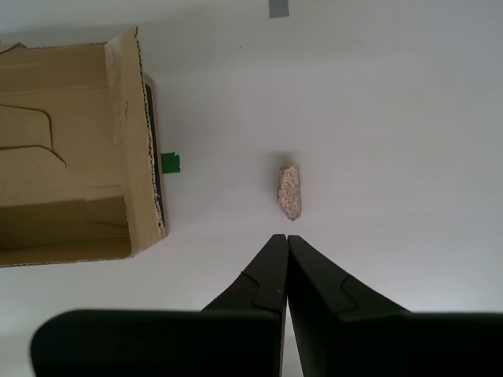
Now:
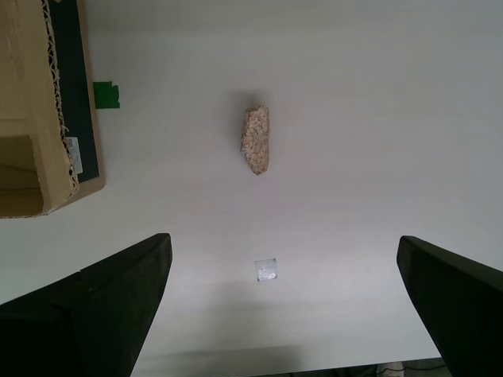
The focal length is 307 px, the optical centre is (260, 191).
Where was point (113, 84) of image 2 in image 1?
[175, 154]
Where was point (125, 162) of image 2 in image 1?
[185, 214]
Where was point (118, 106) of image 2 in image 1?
[179, 170]
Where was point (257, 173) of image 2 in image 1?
[292, 219]
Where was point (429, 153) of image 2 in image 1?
[447, 193]
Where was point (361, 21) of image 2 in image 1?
[371, 89]
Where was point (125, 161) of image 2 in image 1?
[185, 213]
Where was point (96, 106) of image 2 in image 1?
[163, 172]
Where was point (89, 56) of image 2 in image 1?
[159, 135]
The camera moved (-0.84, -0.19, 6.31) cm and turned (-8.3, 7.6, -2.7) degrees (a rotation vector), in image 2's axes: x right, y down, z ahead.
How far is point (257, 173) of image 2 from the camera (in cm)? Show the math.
Same point in image 1: (292, 219)
Lens distortion: small
Corrected for the turn = (292, 219) rotated by (8.3, -7.6, 2.7) degrees = (251, 175)
Shift in x = 251 - 257 = -6 px, too small to triangulate
Depth by eye ≈ 31.6 cm
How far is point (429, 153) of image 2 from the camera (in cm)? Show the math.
Same point in image 1: (447, 193)
Lens distortion: small
Corrected for the turn = (447, 193) rotated by (8.3, -7.6, 2.7) degrees = (397, 157)
Shift in x = 397 - 429 = -32 px
Pixels from centre = 397 - 260 = 137 px
Depth = (focal length · move right - pixels from centre · move ahead) / shift = (307 · (-0.84) - 137 · 6.31) / (-32) = (-257.88 - 864.47) / (-32) = -1122.35 / (-32) = 35.1 cm
